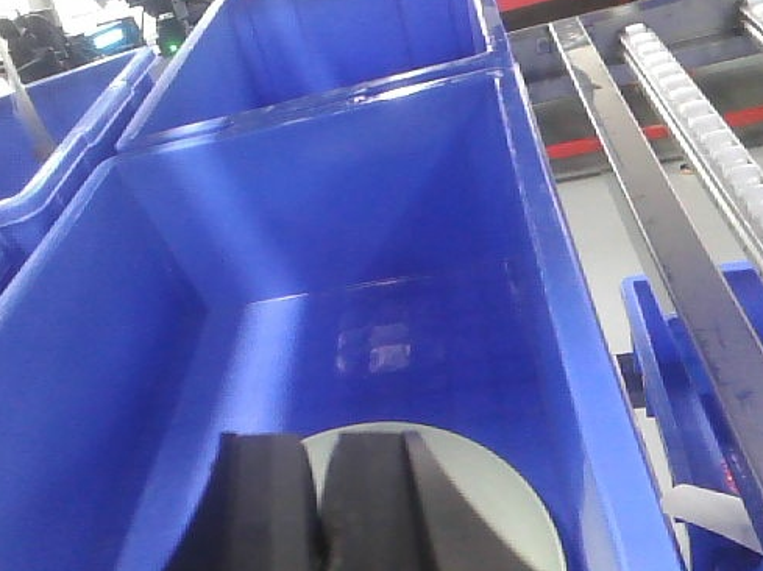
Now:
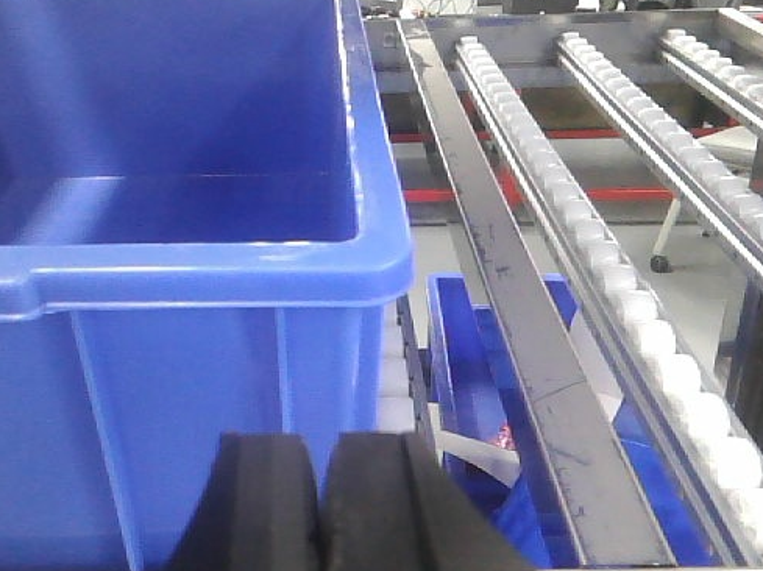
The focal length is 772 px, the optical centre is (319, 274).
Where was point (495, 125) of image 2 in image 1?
[686, 142]
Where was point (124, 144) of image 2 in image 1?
[302, 264]
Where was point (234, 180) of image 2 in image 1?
[416, 281]
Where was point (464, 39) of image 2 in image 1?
[629, 29]
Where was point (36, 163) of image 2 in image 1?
[224, 293]
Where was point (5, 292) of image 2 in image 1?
out of view
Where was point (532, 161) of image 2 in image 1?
[743, 198]
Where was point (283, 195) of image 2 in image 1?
[470, 296]
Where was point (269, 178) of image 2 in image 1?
[451, 274]
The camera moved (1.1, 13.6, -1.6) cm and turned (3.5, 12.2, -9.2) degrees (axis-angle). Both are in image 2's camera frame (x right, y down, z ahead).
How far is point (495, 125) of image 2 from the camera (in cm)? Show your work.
Same point in image 1: (686, 142)
Lens distortion: small
Without the rotation = (686, 142) rotated by (-3.5, -12.2, 9.2) degrees = (510, 241)
Disparity in y = 241 - 125 = 116 px
Pixels from centre = 241 - 274 = -33 px
Depth = (focal length * move down - pixels from centre * move ahead) / disparity = (772 * 13.6 - (-33) * (-1.6)) / 116 = (10499.2 - 52.8) / 116 = 10446.4 / 116 = 90.1 cm
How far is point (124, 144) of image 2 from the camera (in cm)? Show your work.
Same point in image 1: (302, 264)
Lens distortion: small
Without the rotation = (302, 264) rotated by (-3.5, -12.2, 9.2) degrees = (133, 295)
Disparity in y = 295 - 144 = 151 px
Pixels from centre = 295 - 274 = 21 px
Depth = (focal length * move down - pixels from centre * move ahead) / disparity = (772 * 13.6 - 21 * (-1.6)) / 151 = (10499.2 - (-33.6)) / 151 = 10532.8 / 151 = 69.8 cm
